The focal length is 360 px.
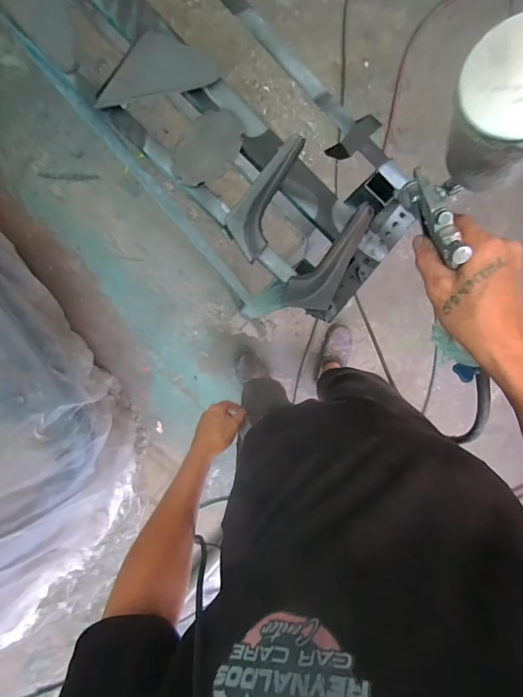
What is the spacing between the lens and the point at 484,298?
0.296 meters

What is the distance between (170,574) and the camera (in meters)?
0.382

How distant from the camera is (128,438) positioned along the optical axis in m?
1.187

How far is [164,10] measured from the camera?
3.746 feet

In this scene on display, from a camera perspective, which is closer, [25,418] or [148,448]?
[25,418]

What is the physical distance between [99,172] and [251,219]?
0.882 metres

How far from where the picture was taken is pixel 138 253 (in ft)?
4.038

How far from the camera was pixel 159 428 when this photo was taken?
51.29 inches

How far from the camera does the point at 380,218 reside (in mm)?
592

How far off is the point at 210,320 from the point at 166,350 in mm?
197

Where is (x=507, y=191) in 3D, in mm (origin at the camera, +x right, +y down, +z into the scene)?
(872, -557, 1260)

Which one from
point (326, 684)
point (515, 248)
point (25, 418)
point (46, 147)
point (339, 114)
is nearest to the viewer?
point (326, 684)

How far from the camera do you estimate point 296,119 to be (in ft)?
3.954

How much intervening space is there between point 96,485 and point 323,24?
5.385 feet

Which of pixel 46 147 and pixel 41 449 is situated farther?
pixel 46 147

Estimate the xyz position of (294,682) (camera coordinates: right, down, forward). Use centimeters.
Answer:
(1.7, 16.9, 18.0)

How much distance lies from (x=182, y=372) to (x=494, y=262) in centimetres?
112.9

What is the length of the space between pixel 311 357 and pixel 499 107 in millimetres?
1126

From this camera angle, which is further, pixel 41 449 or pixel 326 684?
pixel 41 449

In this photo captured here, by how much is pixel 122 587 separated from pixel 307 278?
473 millimetres

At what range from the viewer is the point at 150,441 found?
129.2 centimetres

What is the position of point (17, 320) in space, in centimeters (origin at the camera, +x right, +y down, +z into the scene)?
(-55.3, -6.4, 80.7)

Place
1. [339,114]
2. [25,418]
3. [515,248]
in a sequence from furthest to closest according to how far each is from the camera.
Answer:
[25,418], [339,114], [515,248]
